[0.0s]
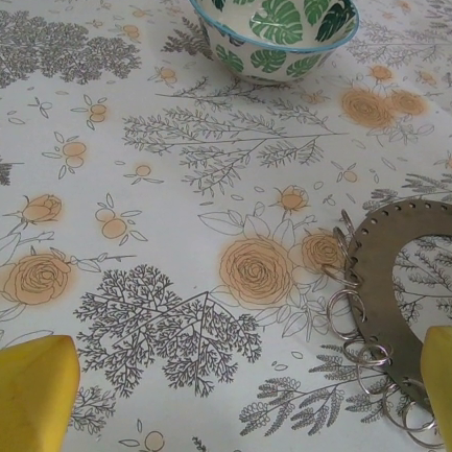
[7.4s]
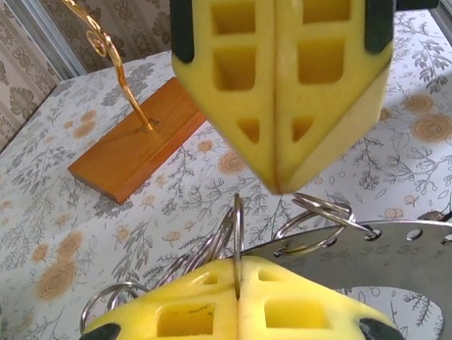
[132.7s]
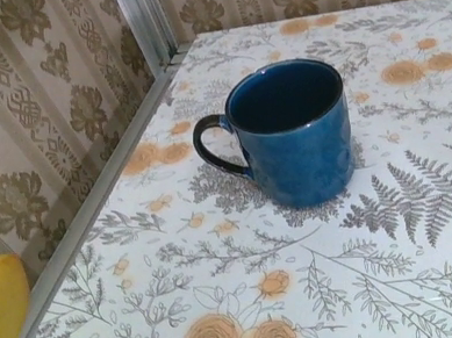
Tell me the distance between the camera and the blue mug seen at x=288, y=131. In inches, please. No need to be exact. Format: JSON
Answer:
{"value_in": 12}
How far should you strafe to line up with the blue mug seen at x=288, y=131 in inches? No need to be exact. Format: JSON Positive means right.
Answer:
{"right_in": 1}
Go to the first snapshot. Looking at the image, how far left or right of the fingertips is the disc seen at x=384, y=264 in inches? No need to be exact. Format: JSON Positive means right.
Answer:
{"right_in": 3}
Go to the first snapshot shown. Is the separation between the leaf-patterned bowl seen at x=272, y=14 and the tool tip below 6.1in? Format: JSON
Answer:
{"value": false}
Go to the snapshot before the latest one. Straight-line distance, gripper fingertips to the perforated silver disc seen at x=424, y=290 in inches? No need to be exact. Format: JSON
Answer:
{"value_in": 4}
